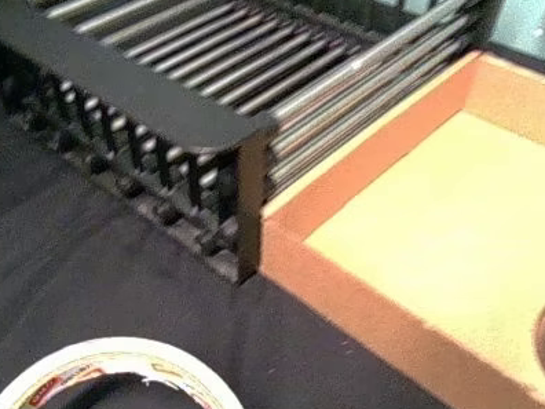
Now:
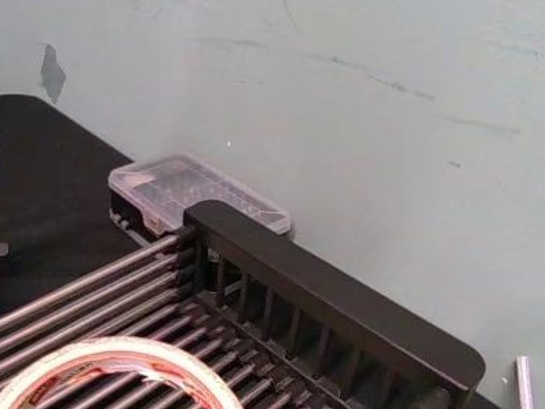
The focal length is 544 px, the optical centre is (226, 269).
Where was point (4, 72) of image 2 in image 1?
out of view
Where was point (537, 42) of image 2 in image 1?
out of view
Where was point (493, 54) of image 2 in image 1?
out of view
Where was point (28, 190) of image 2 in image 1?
out of view
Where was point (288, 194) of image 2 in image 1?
out of view
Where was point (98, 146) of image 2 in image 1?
out of view
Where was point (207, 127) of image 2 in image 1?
out of view
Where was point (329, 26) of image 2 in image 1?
out of view
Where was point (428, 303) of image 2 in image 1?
out of view
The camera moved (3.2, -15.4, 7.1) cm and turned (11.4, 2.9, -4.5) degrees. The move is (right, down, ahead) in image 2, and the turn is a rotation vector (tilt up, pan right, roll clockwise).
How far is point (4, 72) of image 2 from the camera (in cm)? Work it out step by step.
In image 1: out of view, so can't triangulate
Estimated depth ≈ 82.9 cm
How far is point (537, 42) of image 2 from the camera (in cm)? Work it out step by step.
In image 1: out of view, so can't triangulate
Estimated depth ≈ 27.5 cm
